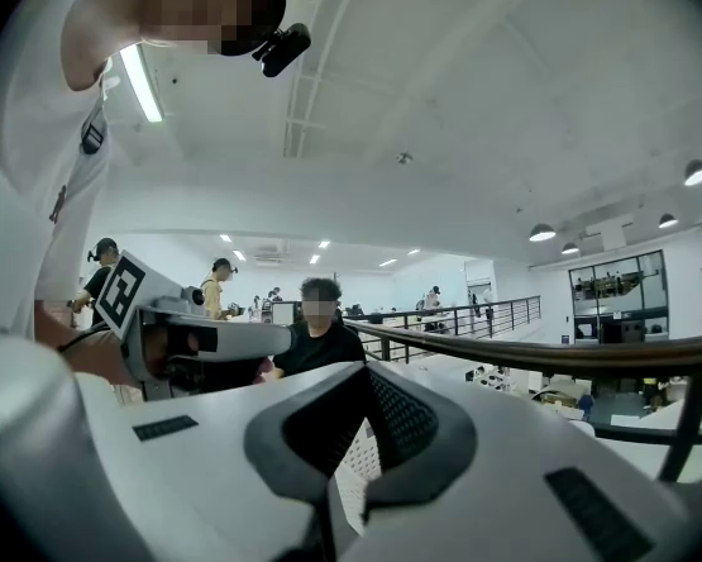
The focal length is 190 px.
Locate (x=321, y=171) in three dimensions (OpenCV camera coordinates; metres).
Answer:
(-0.480, -1.703, 2.713)

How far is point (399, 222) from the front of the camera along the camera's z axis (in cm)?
312.2

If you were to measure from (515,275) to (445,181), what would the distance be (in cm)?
395.4

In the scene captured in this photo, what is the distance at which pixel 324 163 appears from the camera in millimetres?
2716

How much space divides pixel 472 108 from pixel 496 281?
4.250 meters

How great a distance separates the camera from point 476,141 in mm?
2141

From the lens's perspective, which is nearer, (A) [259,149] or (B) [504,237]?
(A) [259,149]

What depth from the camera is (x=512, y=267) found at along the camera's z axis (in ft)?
15.162

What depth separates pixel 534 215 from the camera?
3.411 m

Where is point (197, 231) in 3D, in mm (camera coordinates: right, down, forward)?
(-2123, -657, 2226)

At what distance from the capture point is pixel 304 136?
2139mm

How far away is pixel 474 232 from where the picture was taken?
3665 mm

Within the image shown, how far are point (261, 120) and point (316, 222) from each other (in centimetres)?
161.5

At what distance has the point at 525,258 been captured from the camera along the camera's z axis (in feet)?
14.607

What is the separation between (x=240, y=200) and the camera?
7.801 ft

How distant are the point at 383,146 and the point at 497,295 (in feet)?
15.085

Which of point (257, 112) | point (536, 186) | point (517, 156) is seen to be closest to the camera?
point (257, 112)

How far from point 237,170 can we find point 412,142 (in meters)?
2.697

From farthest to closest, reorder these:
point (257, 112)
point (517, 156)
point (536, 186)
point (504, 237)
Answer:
point (504, 237), point (536, 186), point (517, 156), point (257, 112)

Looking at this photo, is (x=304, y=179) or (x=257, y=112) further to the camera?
(x=304, y=179)

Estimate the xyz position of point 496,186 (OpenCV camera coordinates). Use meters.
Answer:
(2.901, -1.891, 2.932)

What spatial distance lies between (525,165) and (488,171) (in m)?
0.709

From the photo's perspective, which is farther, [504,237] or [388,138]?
[504,237]
